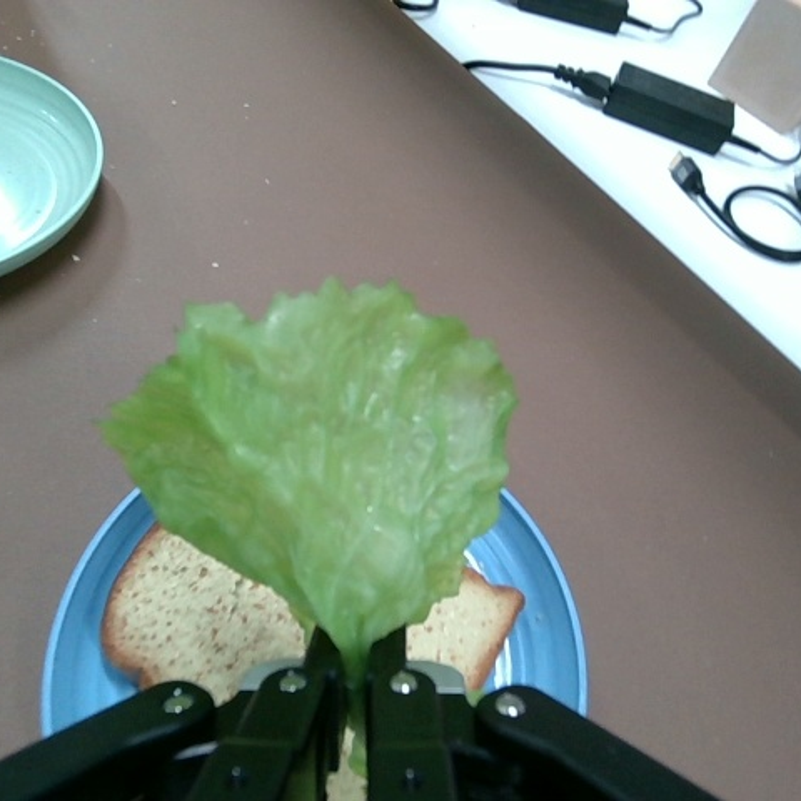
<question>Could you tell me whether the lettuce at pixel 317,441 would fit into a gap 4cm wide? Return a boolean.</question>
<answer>false</answer>
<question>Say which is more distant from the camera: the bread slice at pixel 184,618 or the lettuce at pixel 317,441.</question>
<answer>the bread slice</answer>
